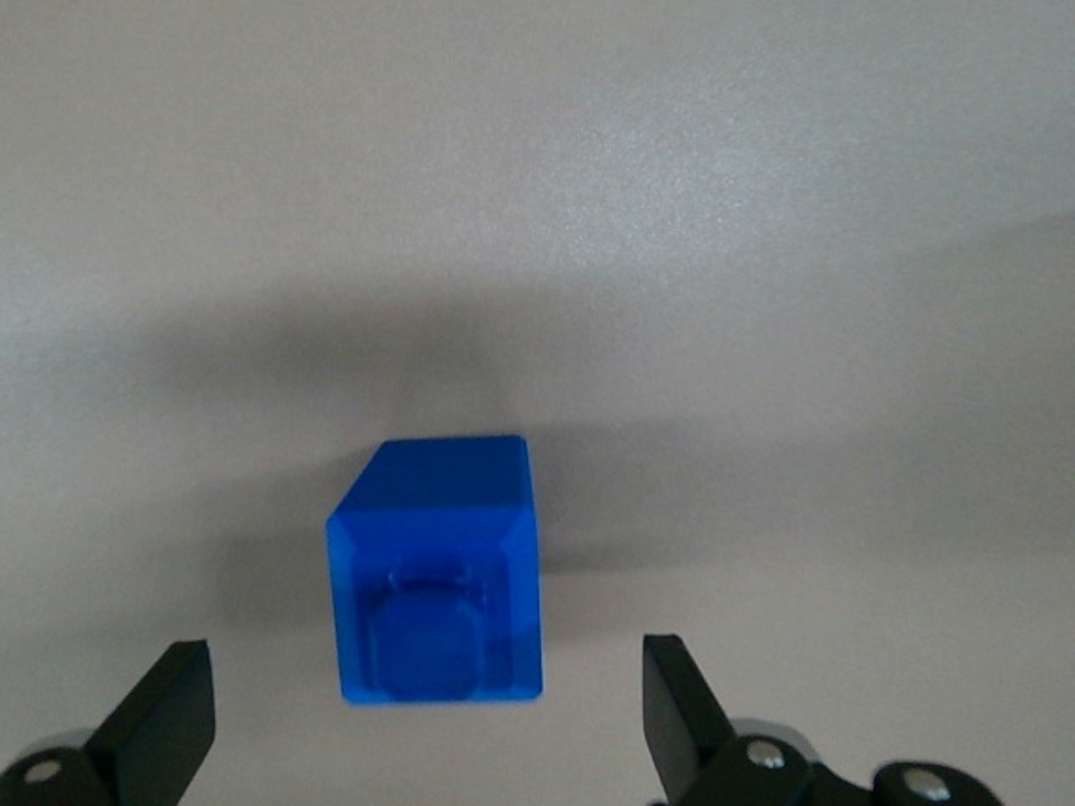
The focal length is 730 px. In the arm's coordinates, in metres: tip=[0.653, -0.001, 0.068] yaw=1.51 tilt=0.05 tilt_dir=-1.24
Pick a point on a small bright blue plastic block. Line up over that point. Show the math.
Small bright blue plastic block: at (430, 531)
Spot straight below the gripper: (434, 632)
Offset right in the image ≈ 0.000 m
Offset up in the image ≈ 0.020 m
Image right, in the arm's axes = (cos(yaw), sin(yaw)) = (cos(1.51), sin(1.51)) = (0.061, 0.998)
Image up, in the arm's axes = (-sin(yaw), cos(yaw)) = (-0.998, 0.061)
Move = offset right × image right + offset up × image up = 0.000 × (0.061, 0.998) + 0.020 × (-0.998, 0.061) = (-0.020, 0.001) m
Target = tip + move = (0.653, -0.001) + (-0.020, 0.001) = (0.633, 0.000) m
Length of the move = √((-0.020)² + 0.001²) = 0.02002 m
Lined up before moving (within 0.02 m)? 0.02002 ≥ 0.02, so no
